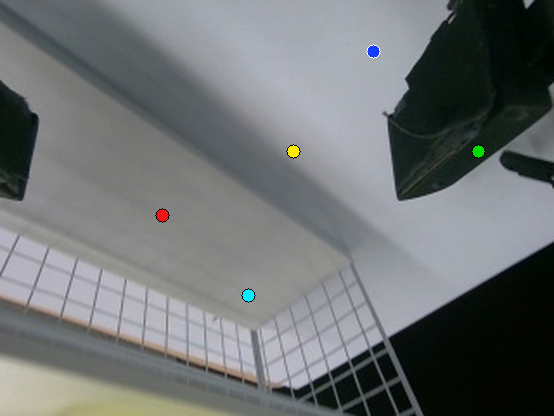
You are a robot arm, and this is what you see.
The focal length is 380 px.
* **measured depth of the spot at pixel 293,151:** 320mm.
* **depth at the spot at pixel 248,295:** 407mm.
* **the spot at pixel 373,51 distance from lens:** 280mm.
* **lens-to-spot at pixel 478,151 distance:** 71mm.
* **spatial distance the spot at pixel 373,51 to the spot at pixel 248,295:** 265mm.
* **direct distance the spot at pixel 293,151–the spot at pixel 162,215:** 124mm.
